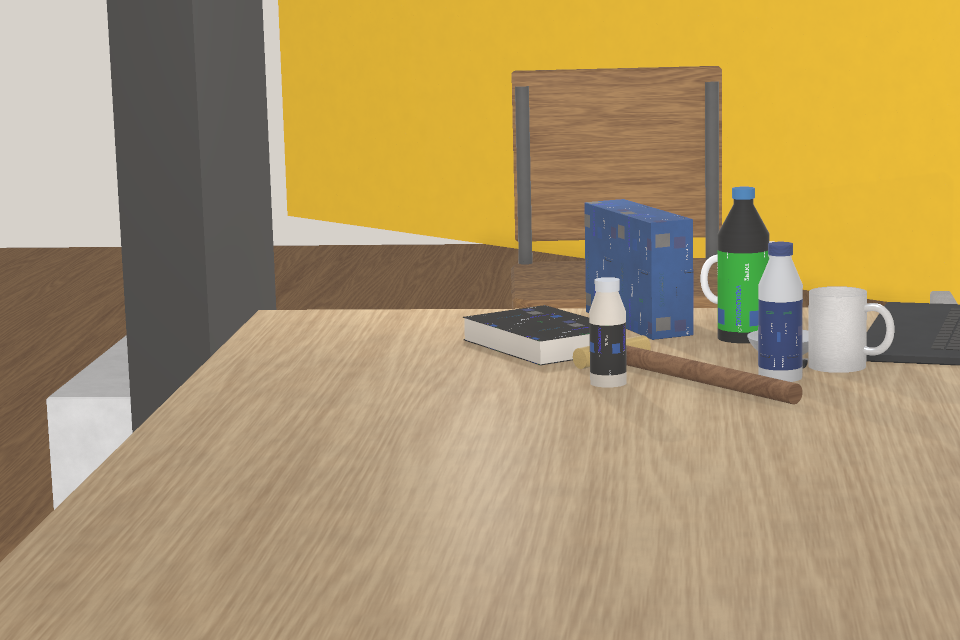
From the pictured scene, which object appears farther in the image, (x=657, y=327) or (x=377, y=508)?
(x=657, y=327)

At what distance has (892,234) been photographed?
20.059 ft

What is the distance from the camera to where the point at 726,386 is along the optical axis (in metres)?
2.53

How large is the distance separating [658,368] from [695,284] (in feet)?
4.71

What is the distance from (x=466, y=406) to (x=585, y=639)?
2.629 feet

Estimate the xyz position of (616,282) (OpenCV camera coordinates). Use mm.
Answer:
(165, -45, 2557)

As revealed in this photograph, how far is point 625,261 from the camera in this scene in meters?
2.88

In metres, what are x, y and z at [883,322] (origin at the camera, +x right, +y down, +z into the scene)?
(0.543, 0.003, 2.847)

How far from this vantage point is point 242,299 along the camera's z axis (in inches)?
159.63

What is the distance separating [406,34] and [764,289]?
16.468 feet

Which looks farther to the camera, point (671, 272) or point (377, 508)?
point (671, 272)

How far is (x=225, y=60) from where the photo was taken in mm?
3918

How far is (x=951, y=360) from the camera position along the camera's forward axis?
8.658 ft

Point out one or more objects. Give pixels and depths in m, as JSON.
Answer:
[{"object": "box", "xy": [642, 264], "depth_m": 2.836}, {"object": "bottle", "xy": [607, 335], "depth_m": 2.559}]

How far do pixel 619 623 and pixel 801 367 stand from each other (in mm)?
901

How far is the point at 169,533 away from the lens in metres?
2.03

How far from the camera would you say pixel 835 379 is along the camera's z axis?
101.69 inches

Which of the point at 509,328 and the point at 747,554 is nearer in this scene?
the point at 747,554
